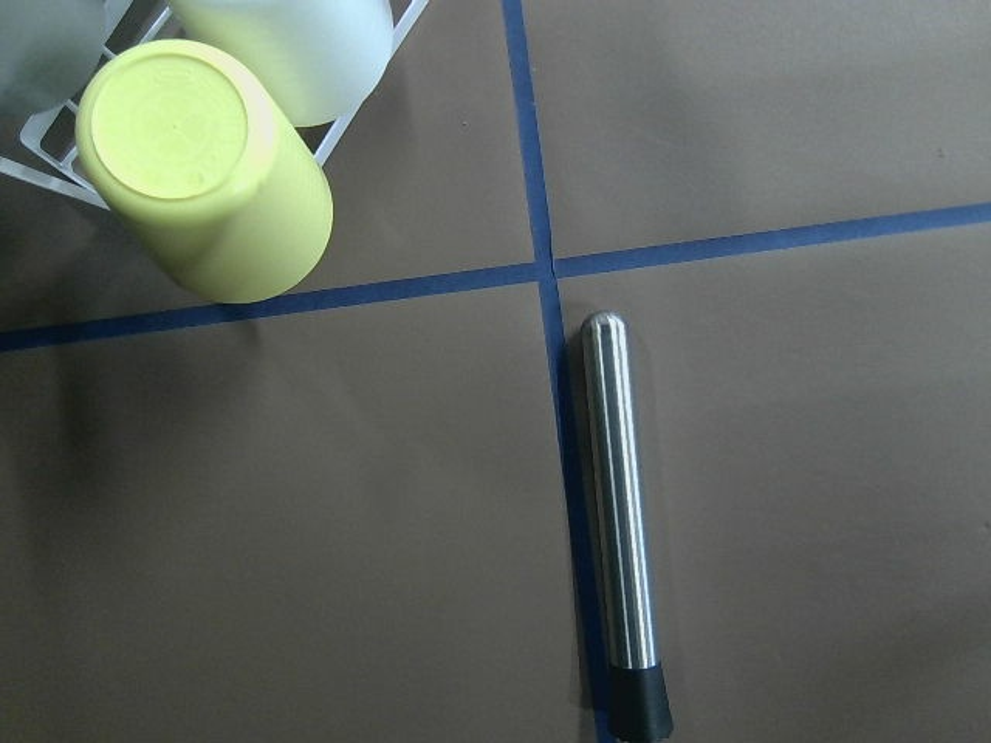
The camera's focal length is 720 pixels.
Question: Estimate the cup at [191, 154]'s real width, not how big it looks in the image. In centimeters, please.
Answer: I'd put it at 5.7 cm.

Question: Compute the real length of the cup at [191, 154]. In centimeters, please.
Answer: It comes to about 9.6 cm.

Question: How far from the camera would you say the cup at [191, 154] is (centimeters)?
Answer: Its depth is about 20.9 cm.

